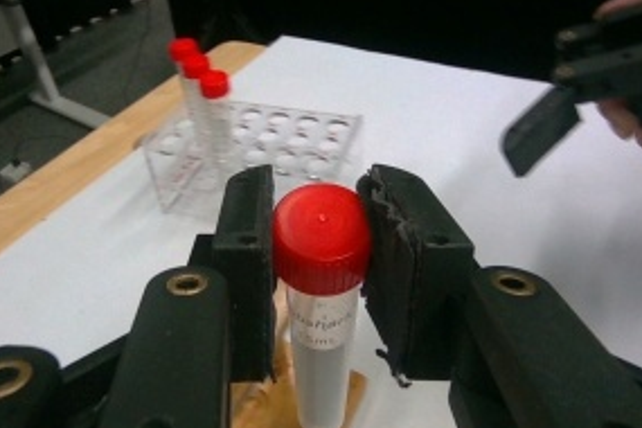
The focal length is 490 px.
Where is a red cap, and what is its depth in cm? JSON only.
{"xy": [323, 233], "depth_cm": 9.1}
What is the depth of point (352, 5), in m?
1.13
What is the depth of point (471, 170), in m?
0.43
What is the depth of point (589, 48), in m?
0.23
